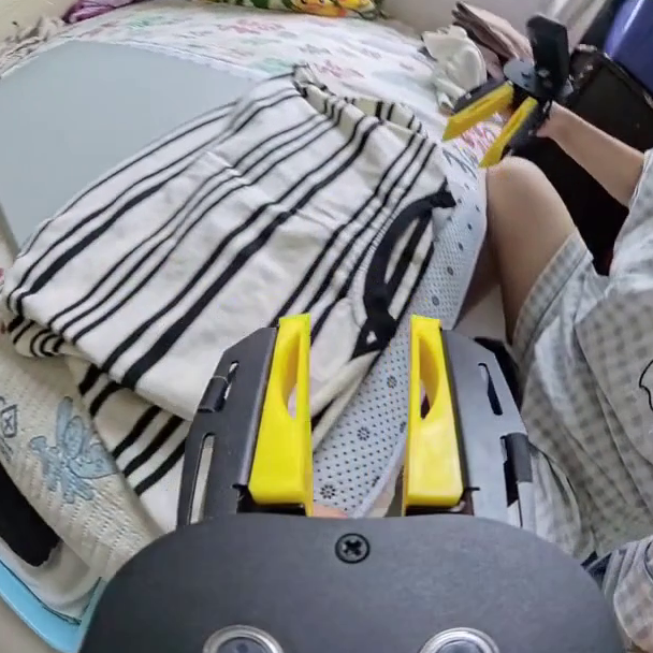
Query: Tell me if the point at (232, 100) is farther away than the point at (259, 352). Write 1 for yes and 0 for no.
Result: 1
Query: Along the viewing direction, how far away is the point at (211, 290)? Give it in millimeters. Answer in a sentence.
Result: The distance between the lens and the point at (211, 290) is 224 mm.
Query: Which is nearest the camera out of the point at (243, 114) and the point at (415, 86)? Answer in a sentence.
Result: In the comparison between the point at (243, 114) and the point at (415, 86), the closer to the camera is the point at (243, 114).
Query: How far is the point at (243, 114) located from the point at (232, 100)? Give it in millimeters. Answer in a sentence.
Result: The straight-line distance between the point at (243, 114) and the point at (232, 100) is 51 mm.
